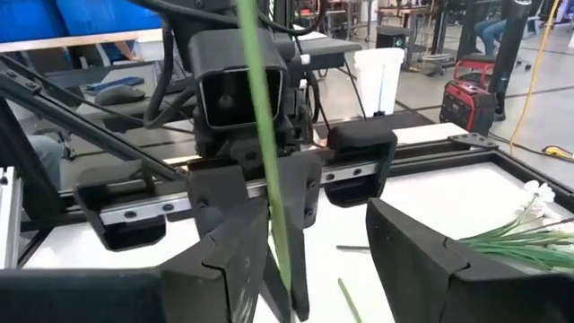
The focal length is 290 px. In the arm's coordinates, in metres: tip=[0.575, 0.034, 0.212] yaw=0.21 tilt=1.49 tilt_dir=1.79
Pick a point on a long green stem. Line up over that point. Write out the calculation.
Long green stem: at (282, 248)
Going straight down, the gripper lands: below the image
Gap right in the image: about -0.018 m
Gap up in the image: about 0.017 m
Image right, in the arm's axes = (cos(yaw), sin(yaw)) = (cos(0.21), sin(0.21)) = (0.978, 0.208)
Image up, in the arm's axes = (-sin(yaw), cos(yaw)) = (-0.208, 0.978)
Move = gap right * image right + gap up * image up = -0.018 * (0.978, 0.208) + 0.017 * (-0.208, 0.978) = (-0.021, 0.013) m
Target = tip + move = (0.575, 0.034) + (-0.021, 0.013) = (0.554, 0.047) m
Distance to move = sqrt((-0.021)^2 + 0.013^2) = 0.025 m
Lined up before the move (within 0.02 m)? 0.025 >= 0.02, so no
